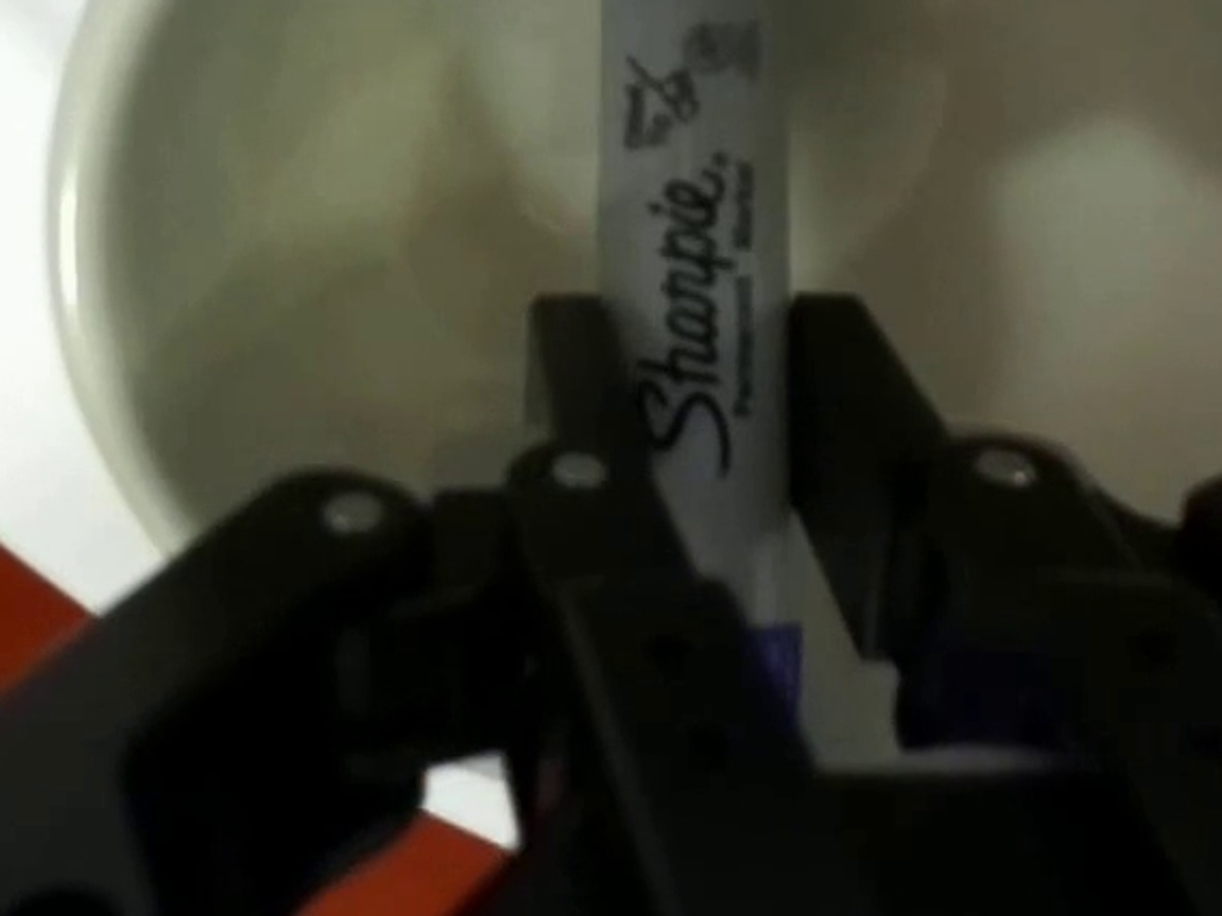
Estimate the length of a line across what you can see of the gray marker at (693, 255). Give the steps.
Real size ≈ 1.9 cm
Endpoints: (600, 257), (788, 254)
Apparent size = √((788 - 600)² + (257 - 254)²) = 188 px
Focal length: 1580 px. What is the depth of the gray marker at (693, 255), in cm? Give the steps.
Distance = focal length · real size / apparent size = 1580 · 1.9 / 188 = 16.0 cm
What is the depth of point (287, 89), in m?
0.166
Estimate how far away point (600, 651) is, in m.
0.096
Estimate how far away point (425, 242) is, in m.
0.191
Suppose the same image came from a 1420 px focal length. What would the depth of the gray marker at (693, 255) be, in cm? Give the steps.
Distance = focal length · real size / apparent size = 1420 · 1.9 / 188 = 14.4 cm
